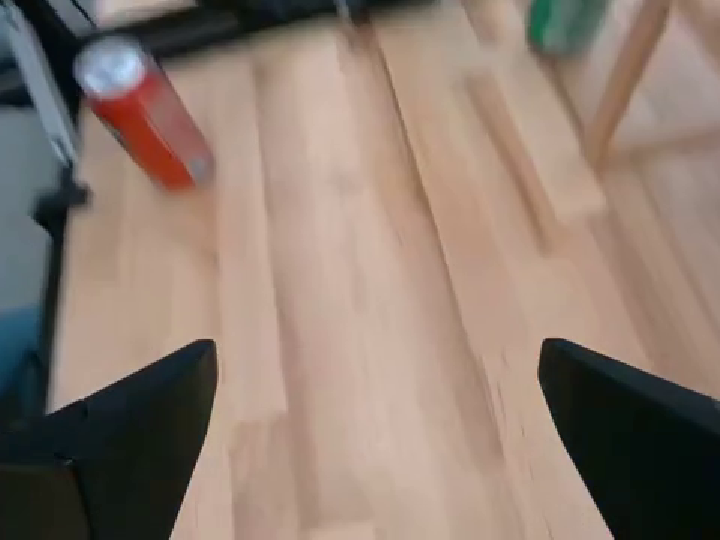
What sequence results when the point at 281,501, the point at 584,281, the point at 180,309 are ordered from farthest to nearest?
1. the point at 180,309
2. the point at 584,281
3. the point at 281,501

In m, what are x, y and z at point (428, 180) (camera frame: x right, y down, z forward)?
(0.059, -0.077, 0.426)

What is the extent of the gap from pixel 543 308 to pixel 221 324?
0.25 meters

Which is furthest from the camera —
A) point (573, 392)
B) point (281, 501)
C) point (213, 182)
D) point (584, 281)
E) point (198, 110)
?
point (198, 110)

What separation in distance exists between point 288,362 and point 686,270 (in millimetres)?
300

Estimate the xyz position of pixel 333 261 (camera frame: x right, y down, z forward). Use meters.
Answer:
(-0.022, -0.007, 0.403)

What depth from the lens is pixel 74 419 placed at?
66mm

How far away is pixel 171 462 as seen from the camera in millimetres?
82

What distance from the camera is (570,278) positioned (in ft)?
1.22

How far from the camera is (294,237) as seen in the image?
418 millimetres

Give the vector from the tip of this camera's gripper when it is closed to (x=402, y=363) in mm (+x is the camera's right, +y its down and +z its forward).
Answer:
(26, 50, 249)

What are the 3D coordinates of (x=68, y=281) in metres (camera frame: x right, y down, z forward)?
(-0.266, 0.010, 0.428)

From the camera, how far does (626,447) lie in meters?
0.08

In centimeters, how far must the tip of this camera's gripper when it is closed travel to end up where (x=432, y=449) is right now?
24.7

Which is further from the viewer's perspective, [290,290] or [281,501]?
[290,290]

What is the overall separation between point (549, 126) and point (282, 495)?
0.37m

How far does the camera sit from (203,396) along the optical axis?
0.10 meters

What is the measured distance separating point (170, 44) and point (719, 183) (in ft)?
1.80

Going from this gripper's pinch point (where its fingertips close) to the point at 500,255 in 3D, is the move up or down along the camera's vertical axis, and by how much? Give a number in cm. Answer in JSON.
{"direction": "up", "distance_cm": 3.0}

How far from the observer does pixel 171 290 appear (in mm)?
410

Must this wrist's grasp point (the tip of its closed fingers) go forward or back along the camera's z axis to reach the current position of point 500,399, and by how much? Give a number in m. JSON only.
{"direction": "forward", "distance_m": 0.230}

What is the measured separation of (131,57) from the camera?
0.36 metres

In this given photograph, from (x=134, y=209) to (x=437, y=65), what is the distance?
0.33m

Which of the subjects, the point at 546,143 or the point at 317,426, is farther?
the point at 546,143

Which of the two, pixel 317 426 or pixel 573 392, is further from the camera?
pixel 317 426

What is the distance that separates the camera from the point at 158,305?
40.5cm

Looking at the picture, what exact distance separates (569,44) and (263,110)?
0.30 m
